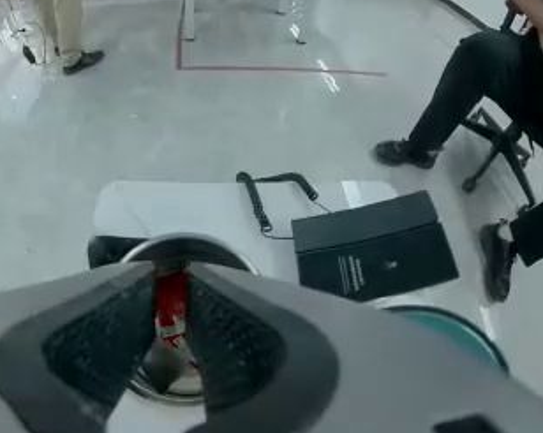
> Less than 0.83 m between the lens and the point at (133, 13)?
No
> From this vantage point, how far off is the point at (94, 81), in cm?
Roughly 103 cm from the viewpoint.
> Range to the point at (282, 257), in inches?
Around 16 in.
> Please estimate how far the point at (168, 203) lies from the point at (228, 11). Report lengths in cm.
Close to 198 cm.
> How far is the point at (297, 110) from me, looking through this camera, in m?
Looks like 1.22 m.
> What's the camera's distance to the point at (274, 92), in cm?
Roughly 125 cm from the viewpoint.
